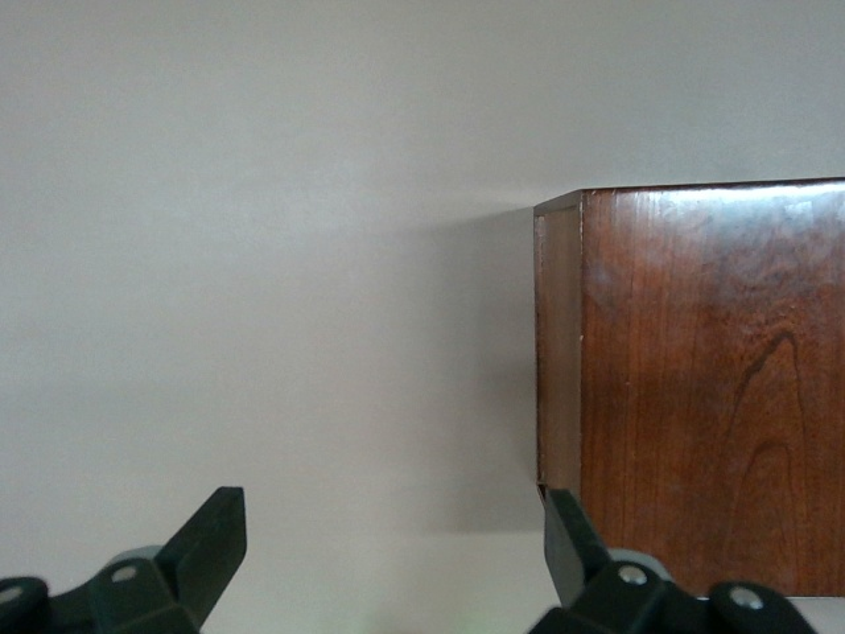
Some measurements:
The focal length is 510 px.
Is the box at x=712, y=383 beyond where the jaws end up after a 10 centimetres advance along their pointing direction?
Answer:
Yep
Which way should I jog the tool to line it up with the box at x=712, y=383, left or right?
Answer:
Hmm, right.
